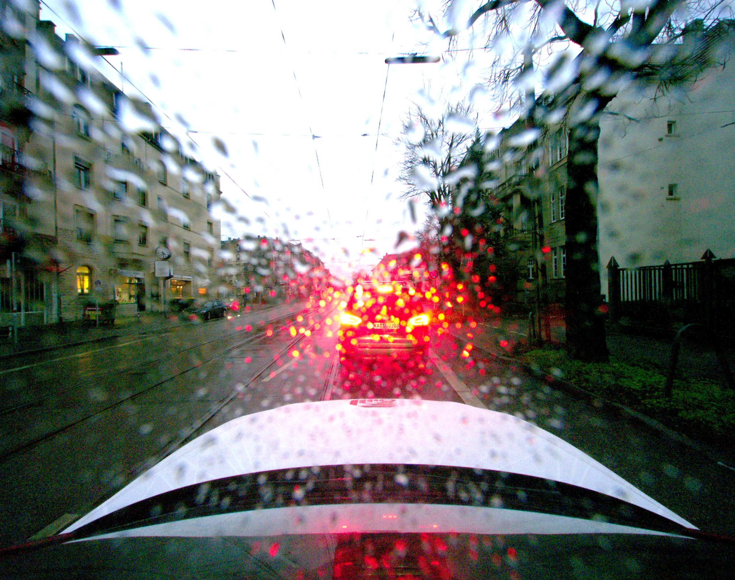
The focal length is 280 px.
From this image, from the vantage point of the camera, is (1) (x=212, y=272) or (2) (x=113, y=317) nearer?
(2) (x=113, y=317)

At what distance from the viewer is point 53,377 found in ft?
19.1

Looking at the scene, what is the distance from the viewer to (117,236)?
20938mm

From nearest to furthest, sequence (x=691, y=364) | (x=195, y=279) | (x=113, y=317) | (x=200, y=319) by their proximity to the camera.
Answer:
(x=691, y=364) < (x=113, y=317) < (x=200, y=319) < (x=195, y=279)

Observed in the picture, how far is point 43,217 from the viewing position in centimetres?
1636

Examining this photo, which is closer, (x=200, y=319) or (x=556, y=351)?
(x=556, y=351)

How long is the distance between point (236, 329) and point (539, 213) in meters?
12.8

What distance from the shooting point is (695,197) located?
16.7m

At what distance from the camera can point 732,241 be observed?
15055 millimetres

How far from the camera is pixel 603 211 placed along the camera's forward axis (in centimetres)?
1705

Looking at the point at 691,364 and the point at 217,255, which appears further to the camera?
the point at 217,255

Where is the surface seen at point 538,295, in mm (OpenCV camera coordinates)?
(4032, 125, 6640)

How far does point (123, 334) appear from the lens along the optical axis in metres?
13.5

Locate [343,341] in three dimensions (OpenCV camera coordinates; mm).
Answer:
(-448, 952, 5326)

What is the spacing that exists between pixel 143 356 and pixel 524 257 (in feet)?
75.5

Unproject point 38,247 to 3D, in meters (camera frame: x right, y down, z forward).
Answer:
(-18.30, -2.34, 15.95)

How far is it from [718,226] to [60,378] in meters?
28.0

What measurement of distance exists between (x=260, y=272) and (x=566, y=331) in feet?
188

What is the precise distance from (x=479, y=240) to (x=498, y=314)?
5.87 metres

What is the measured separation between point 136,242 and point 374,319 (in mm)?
24526

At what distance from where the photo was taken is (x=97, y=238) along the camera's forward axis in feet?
64.7

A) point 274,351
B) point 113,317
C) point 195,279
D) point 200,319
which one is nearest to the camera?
point 274,351

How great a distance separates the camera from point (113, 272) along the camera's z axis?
804 inches
